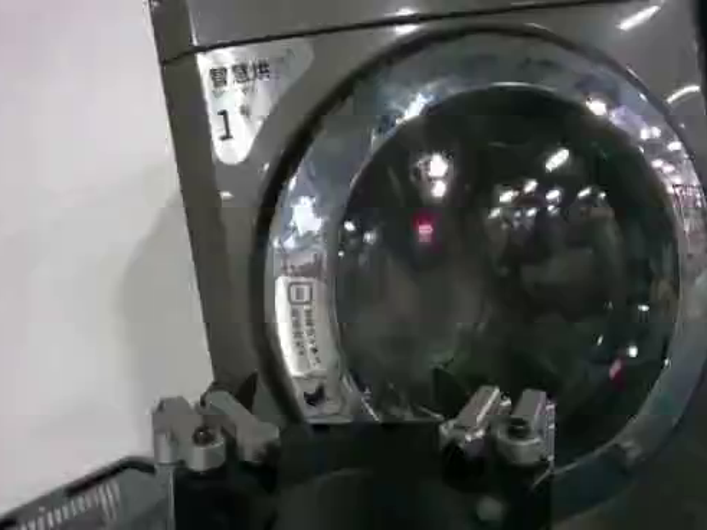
Nearer to camera: the spot at pixel [465, 205], or the spot at pixel [45, 166]? The spot at pixel [465, 205].
If I'm looking through this camera, how far away is the dryer door at [500, 245]? Roughly is fine. Approx. 23 inches.
Check whether the distance from the camera to the spot at pixel [242, 317] exceeds 40 inches. Reply YES or NO. NO.
i need the depth for the spot at pixel [458, 107]
Roughly is fine. Approx. 22 inches.
how far apart the spot at pixel [547, 307] and the dryer door at [500, 245]
Roughly is fine. Approx. 4 inches.
the spot at pixel [85, 33] vs the spot at pixel [547, 307], which is further away The spot at pixel [85, 33].
the depth at the spot at pixel [125, 448]? Roughly is fine. Approx. 40 inches.
